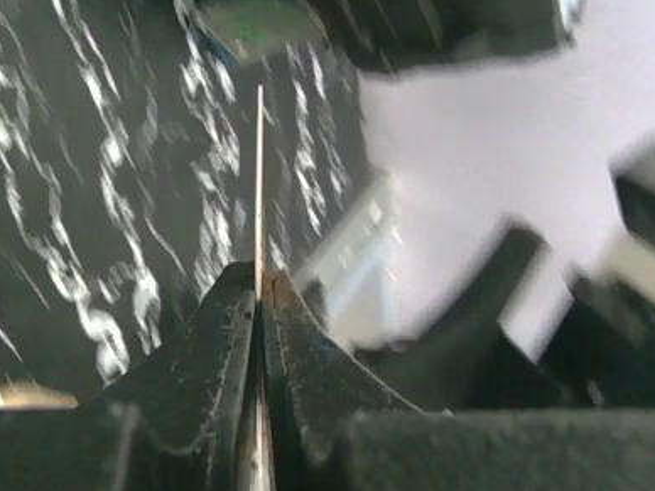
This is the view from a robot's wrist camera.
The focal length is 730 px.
Point (x=319, y=9) or point (x=276, y=59), farther from camera?

point (x=276, y=59)

What is the distance between the camera and point (x=449, y=478)? [millimeters]

33

Determine whether point (x=586, y=162) is located at a distance greater than 1500 millimetres from the camera. Return a boolean.

false

Which lies at a shorter distance from the camera: point (x=29, y=125) or point (x=417, y=7)?

point (x=29, y=125)

How far is it from point (x=276, y=59) over to point (x=166, y=86)? [millimeters]

146

distance from camera to point (x=166, y=86)? [millimeters]

452

